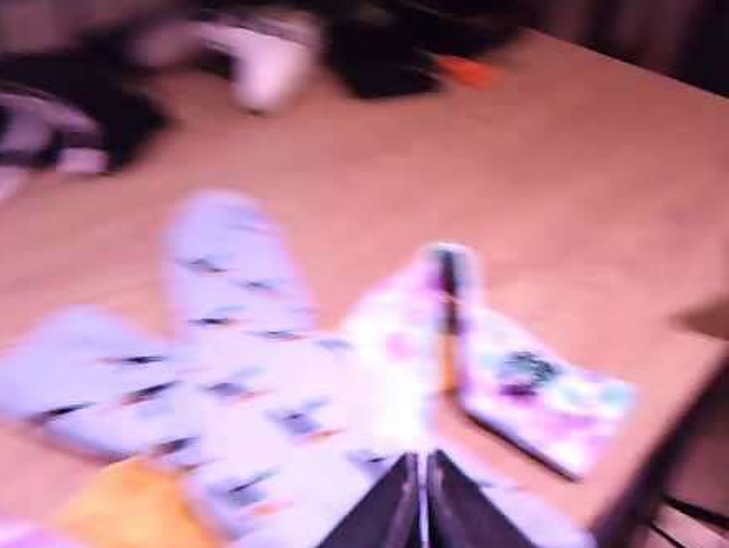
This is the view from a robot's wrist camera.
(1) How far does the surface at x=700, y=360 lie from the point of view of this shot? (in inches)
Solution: About 16.9 inches
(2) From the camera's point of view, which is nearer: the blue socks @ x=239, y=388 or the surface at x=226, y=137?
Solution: The blue socks @ x=239, y=388
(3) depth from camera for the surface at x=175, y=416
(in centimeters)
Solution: About 35.2 centimeters
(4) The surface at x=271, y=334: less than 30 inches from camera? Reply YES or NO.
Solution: YES
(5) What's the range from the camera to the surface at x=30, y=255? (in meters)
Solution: About 0.470 meters
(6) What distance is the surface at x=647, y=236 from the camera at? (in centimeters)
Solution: About 53.3 centimeters
